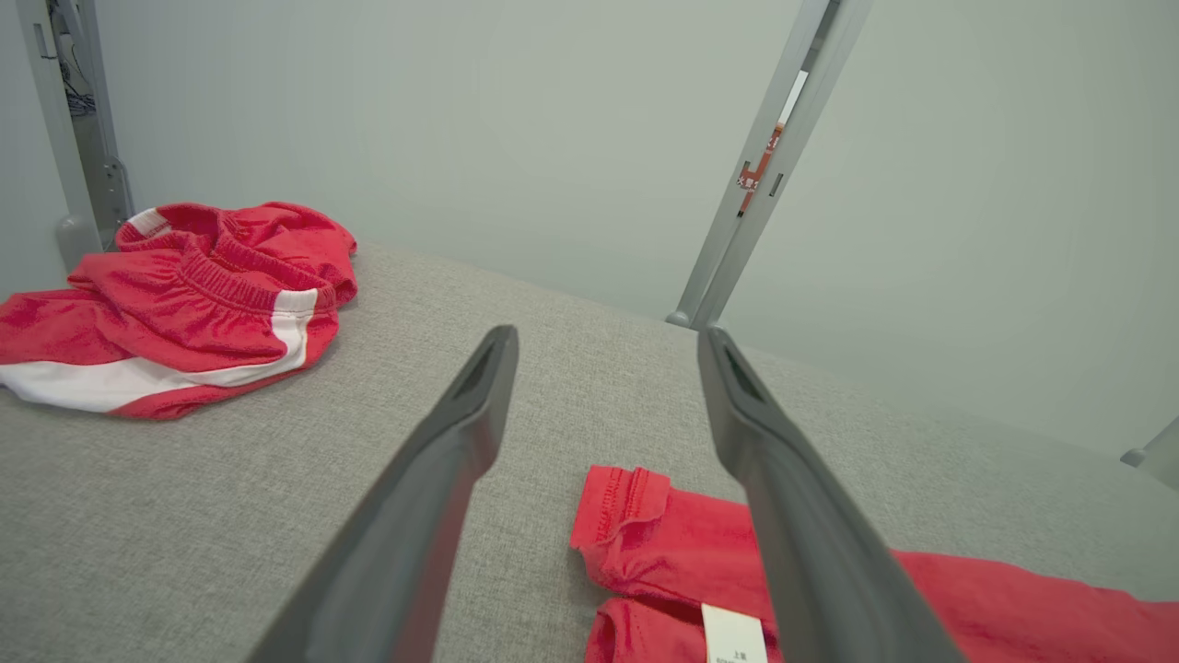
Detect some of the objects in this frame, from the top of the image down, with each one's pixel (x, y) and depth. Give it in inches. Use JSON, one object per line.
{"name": "red garment", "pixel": [200, 305], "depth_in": 9.2}
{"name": "red garment", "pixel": [660, 546], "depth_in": 8.0}

